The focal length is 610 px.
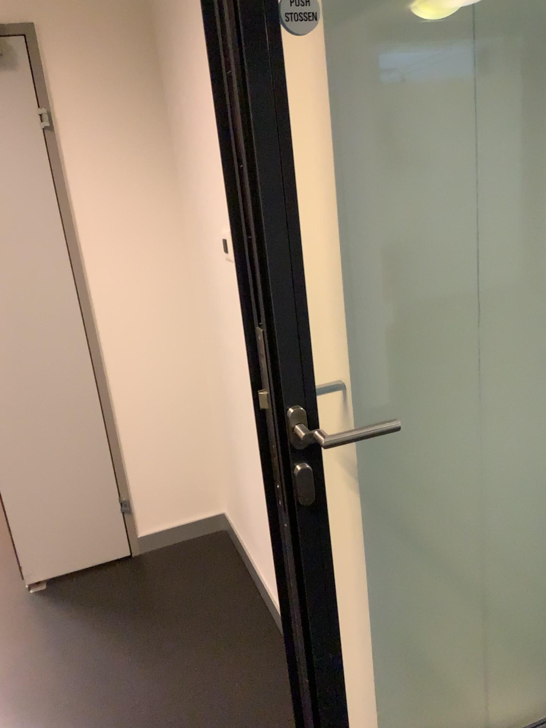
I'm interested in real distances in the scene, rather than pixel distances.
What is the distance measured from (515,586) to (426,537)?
296 millimetres

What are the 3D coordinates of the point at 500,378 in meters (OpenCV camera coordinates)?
(0.46, 0.04, 1.23)

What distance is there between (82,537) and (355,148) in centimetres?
206

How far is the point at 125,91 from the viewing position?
7.10 ft

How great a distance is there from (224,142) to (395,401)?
573 millimetres

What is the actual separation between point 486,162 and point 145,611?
189 cm

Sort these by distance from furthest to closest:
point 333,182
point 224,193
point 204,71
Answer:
point 204,71, point 333,182, point 224,193

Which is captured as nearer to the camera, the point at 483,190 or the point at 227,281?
the point at 483,190

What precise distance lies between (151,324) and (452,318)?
1493mm

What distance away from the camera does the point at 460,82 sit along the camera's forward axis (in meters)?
1.05

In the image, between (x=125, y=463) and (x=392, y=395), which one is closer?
(x=392, y=395)

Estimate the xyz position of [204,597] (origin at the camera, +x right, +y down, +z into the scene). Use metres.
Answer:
(-0.25, 0.89, 2.24)

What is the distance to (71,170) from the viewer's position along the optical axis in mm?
2160

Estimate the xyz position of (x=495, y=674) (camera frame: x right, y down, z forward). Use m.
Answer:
(0.53, 0.75, 1.44)

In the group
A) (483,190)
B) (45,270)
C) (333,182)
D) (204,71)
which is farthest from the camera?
(45,270)

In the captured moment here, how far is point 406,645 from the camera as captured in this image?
1314mm

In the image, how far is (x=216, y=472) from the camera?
102 inches

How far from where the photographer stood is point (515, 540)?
53.0 inches

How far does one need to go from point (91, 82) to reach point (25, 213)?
511 mm

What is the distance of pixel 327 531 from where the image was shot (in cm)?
105

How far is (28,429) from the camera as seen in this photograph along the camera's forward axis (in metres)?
2.31

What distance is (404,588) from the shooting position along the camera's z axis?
1275mm

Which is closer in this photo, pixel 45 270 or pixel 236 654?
pixel 236 654
